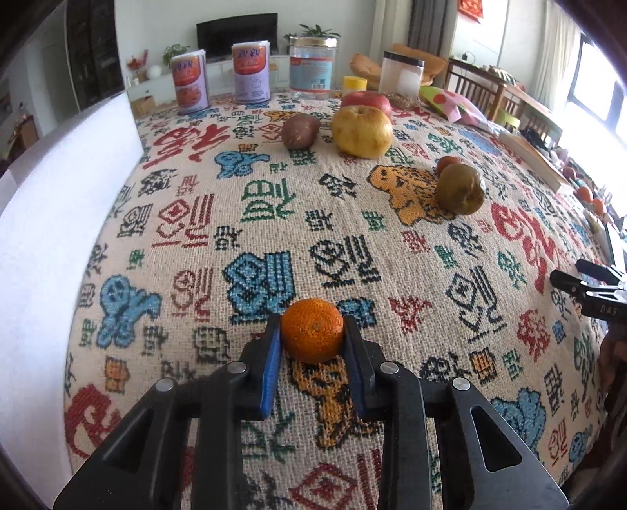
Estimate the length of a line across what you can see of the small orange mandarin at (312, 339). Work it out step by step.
Real size ~ 3.1 cm
Edge pixels: (311, 297), (314, 364)
Size in the image = sqrt((314 - 311)**2 + (364 - 297)**2) = 67 px
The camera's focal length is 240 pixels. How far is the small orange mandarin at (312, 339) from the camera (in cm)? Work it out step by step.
Distance from the camera = focal length * real size / size in the image = 240 * 3.1 / 67 = 11.1 cm
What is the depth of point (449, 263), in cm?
15.9
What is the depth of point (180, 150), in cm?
24.7
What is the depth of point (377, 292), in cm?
14.1
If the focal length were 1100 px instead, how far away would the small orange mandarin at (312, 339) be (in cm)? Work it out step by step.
Distance from the camera = focal length * real size / size in the image = 1100 * 3.1 / 67 = 50.9 cm
